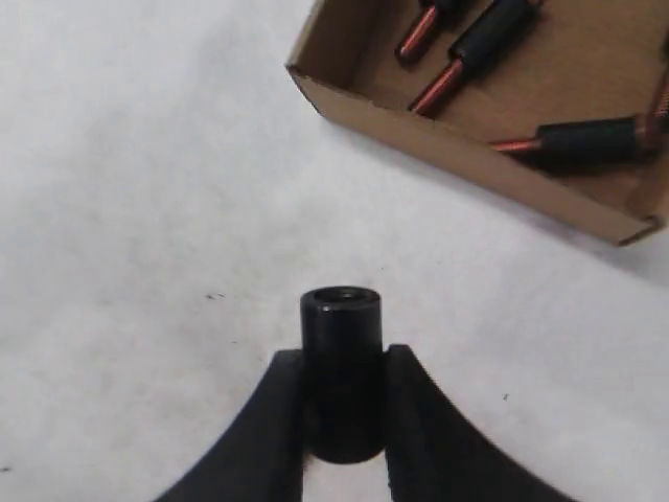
Q1. How far away from the viewer does the sleeve at pixel x=341, y=325 sit?
A1. 101 millimetres.

Q2. How long is the sleeve at pixel x=341, y=325 please?
A2. 36 millimetres.

Q3. How wide does the sleeve at pixel x=341, y=325 measure?
A3. 15 millimetres.

